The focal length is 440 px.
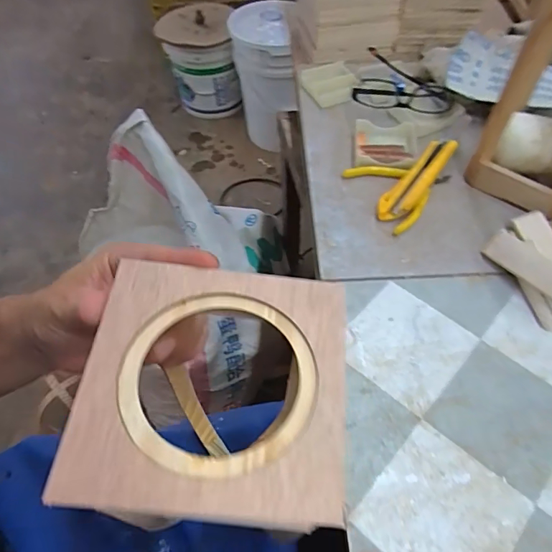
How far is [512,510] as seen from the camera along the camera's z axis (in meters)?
0.31

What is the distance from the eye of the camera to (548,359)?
393 millimetres

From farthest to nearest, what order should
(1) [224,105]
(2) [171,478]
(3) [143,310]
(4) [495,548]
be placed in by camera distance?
(1) [224,105] → (4) [495,548] → (3) [143,310] → (2) [171,478]

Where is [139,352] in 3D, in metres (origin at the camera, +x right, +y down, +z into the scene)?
(-0.066, 0.038, 0.215)

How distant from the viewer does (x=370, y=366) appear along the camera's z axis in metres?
0.39

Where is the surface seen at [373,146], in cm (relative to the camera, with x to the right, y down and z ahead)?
(12.6, -16.3, 57.3)

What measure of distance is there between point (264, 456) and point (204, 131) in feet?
5.64

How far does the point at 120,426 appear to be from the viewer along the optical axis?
19.4 cm

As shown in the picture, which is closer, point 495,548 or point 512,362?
point 495,548

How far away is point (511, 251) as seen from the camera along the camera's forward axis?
1.457ft

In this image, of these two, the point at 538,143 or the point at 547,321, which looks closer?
the point at 547,321

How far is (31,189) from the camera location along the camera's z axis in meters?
1.75

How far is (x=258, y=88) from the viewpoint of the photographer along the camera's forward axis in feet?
4.98

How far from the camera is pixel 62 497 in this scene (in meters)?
0.17

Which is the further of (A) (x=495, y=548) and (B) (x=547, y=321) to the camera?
(B) (x=547, y=321)

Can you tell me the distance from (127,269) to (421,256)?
32.8cm

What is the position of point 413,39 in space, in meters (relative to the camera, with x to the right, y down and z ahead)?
(0.219, -0.366, 0.718)

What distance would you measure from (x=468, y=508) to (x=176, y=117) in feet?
5.90

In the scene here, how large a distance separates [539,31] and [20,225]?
179.5cm

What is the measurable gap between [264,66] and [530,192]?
115.0 centimetres

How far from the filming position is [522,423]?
1.172 feet

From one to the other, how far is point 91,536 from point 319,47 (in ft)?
2.26

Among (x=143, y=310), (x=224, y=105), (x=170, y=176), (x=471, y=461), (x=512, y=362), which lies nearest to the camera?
(x=143, y=310)
